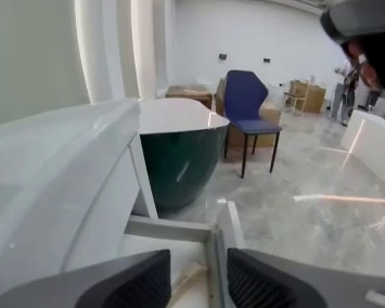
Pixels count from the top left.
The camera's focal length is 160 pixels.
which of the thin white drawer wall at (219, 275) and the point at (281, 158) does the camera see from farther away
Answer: point at (281, 158)
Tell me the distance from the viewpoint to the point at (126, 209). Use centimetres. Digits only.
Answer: 22.4
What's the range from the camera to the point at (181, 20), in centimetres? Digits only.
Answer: 310.4
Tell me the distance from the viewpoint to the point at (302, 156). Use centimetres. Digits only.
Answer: 162.3
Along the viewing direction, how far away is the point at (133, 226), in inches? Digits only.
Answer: 12.6
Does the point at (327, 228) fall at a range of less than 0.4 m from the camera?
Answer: no
